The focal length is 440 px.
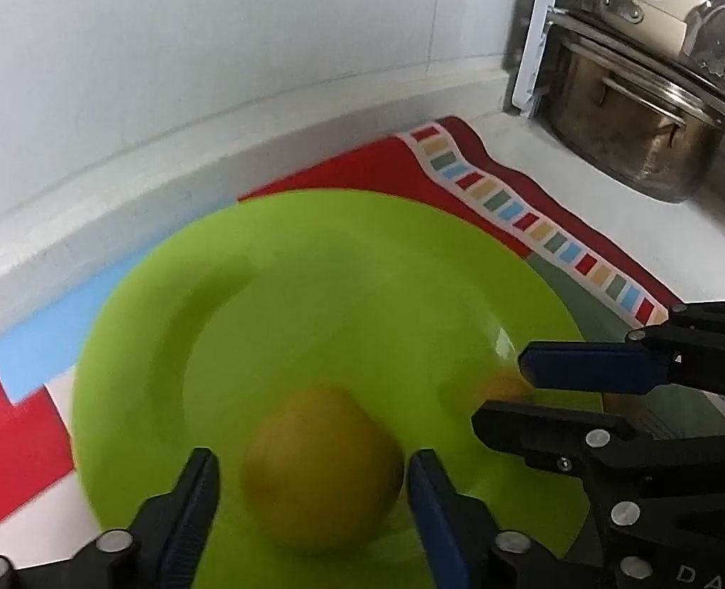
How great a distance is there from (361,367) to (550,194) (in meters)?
0.227

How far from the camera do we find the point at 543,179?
0.330 meters

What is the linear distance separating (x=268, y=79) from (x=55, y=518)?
24.7 cm

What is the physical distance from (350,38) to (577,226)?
0.201 meters

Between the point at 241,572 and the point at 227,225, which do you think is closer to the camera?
the point at 241,572

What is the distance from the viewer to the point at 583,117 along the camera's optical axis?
0.351 meters

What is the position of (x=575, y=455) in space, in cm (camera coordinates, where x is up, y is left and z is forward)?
(-4.2, -6.0, 10.4)

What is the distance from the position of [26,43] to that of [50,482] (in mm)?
186

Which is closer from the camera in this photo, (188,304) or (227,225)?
(188,304)

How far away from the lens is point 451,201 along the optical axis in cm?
28.0

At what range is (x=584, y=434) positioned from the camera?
0.107m

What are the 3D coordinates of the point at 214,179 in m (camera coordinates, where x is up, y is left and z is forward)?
(0.064, 0.079, 0.225)

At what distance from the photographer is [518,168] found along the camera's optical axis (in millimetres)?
335

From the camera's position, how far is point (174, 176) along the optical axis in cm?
20.7

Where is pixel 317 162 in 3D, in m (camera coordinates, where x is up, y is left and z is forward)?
(0.086, 0.028, 0.273)

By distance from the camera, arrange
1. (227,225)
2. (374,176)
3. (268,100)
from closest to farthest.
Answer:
(227,225) < (268,100) < (374,176)

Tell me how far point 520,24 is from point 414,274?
35.7cm

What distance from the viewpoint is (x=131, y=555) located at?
0.201ft

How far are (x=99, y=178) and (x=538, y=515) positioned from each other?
243 mm

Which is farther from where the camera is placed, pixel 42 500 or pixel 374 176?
pixel 374 176

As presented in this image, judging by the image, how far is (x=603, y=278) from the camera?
0.251 metres

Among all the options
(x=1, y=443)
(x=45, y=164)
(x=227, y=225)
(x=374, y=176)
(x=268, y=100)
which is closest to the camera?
(x=1, y=443)

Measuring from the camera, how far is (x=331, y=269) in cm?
21.5
